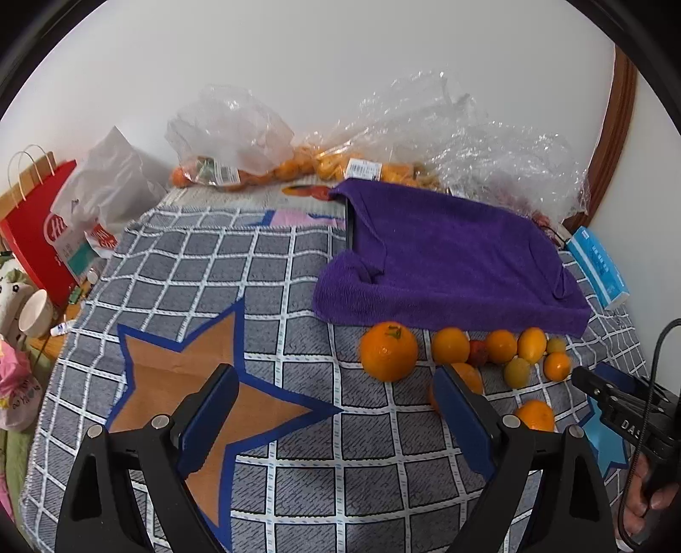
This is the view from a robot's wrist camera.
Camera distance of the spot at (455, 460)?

0.145 m.

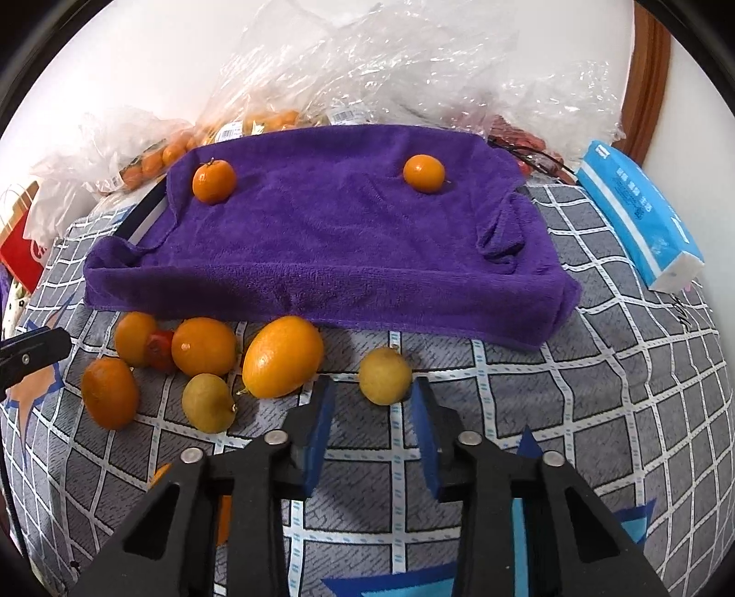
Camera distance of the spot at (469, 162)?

0.223 m.

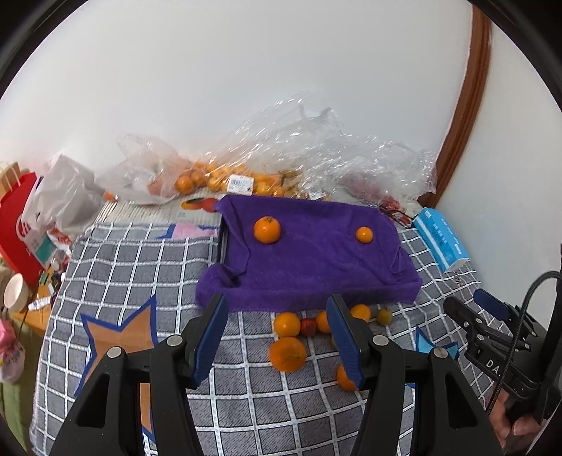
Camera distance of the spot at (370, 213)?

0.431 m.

